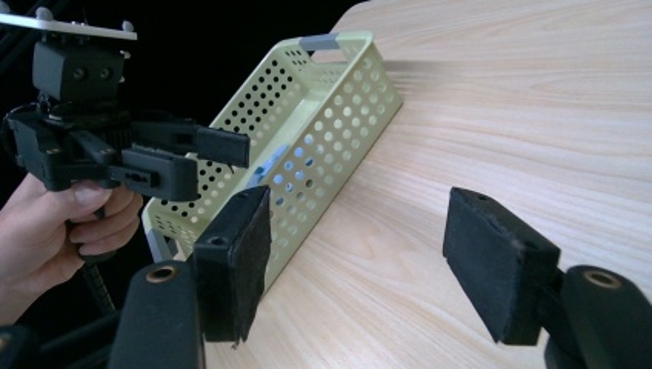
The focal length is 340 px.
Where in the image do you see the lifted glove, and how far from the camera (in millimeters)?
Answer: I don't see any lifted glove in this image.
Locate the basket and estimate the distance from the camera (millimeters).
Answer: <331, 116>, 306 mm
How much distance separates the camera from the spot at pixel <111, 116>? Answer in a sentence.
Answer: In camera coordinates, the spot at pixel <111, 116> has a depth of 225 mm.
